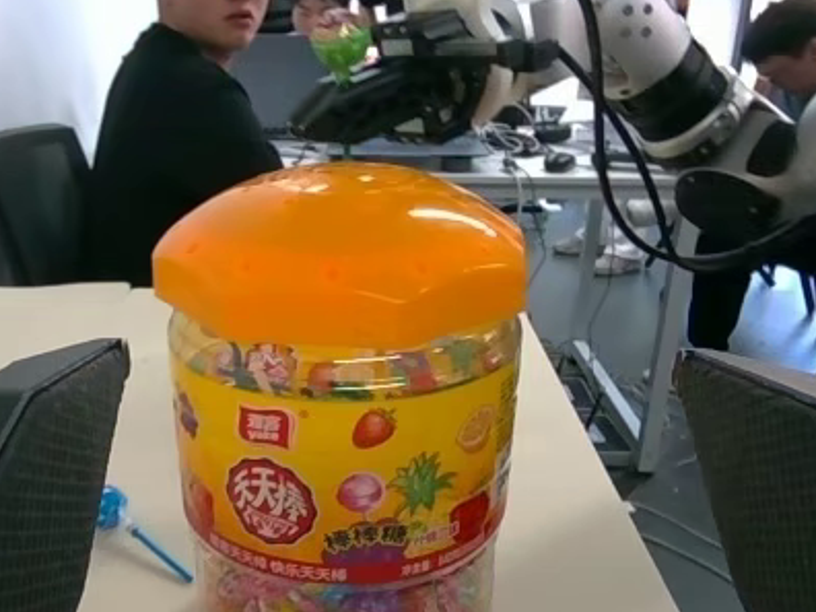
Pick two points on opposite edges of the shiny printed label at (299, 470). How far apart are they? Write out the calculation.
Physical size: about 12.0 cm
Edge pixels: (183, 469), (508, 473)
Size in the image = sqrt((508 - 183)^2 + (473 - 469)^2) = 325 px
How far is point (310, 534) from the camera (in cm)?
27.3
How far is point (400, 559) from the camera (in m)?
0.28
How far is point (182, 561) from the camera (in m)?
0.41
